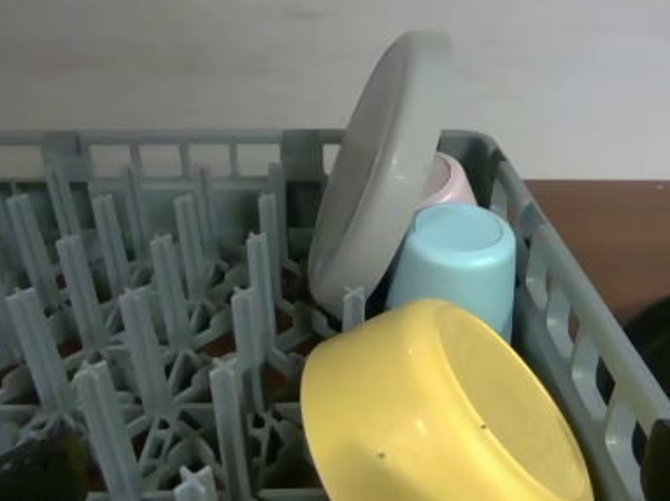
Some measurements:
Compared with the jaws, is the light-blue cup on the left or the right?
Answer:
Measured against the claw, the light-blue cup lies right.
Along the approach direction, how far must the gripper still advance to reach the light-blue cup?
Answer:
For the fingertips to be even with the light-blue cup, the arm must advance 16.5 centimeters.
